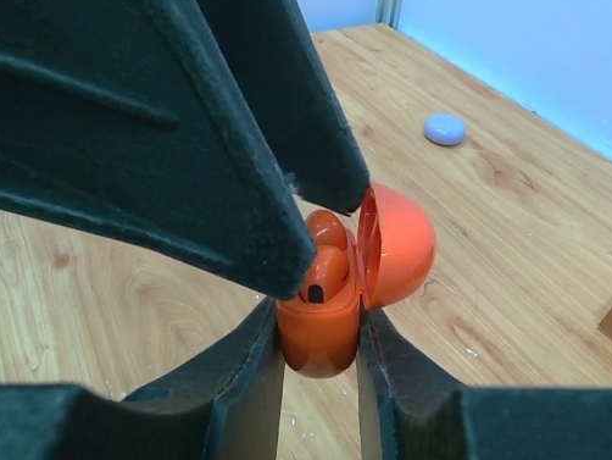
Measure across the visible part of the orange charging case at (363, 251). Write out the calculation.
Physical span ≈ 4.8 cm
Edge pixels: (281, 344), (410, 200)
Span in pixels = √((410 - 281)² + (344 - 200)²) = 193 px
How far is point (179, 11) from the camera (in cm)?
7.0
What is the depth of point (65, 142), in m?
0.080
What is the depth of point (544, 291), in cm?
41.0
